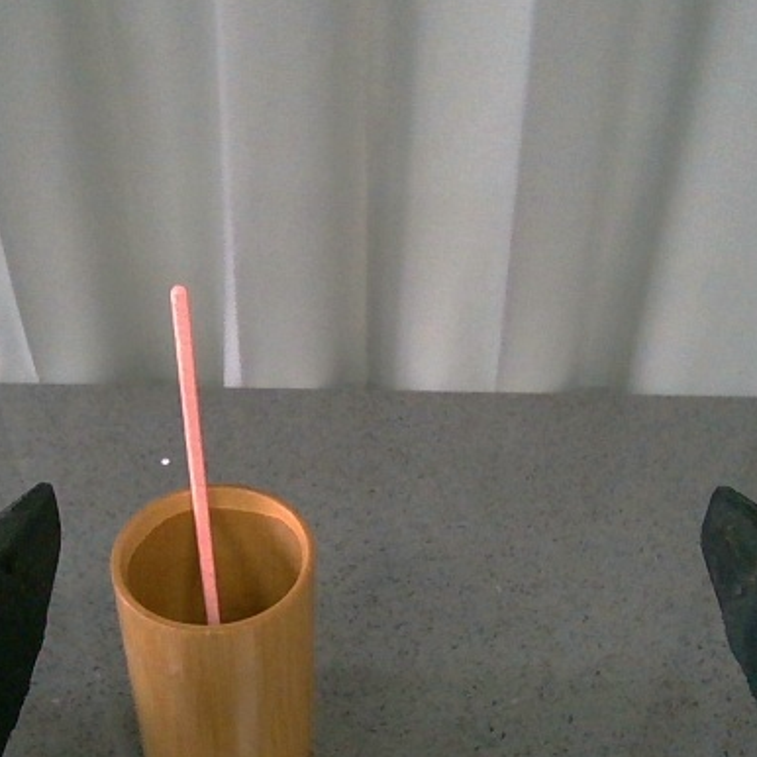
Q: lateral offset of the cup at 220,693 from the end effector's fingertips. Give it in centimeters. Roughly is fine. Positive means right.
-4
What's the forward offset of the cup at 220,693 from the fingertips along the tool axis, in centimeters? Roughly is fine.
11
